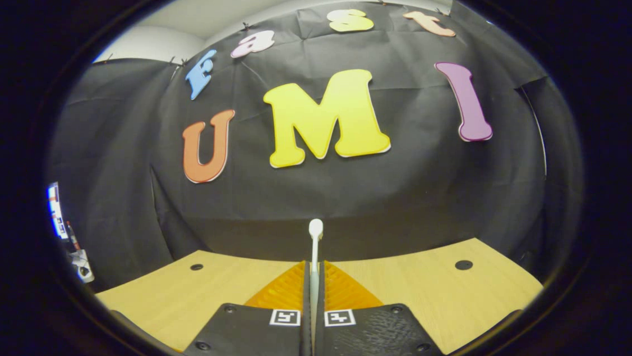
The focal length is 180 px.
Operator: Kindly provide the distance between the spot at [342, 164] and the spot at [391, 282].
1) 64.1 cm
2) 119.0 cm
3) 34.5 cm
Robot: 3
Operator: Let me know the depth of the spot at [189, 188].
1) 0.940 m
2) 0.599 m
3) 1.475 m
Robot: 2
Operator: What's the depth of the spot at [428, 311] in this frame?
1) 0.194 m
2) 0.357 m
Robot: 1
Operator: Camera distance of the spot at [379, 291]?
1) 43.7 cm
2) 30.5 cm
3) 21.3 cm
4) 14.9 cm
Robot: 2
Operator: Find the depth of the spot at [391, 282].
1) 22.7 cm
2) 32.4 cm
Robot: 2
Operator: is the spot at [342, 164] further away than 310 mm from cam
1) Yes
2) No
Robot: 1
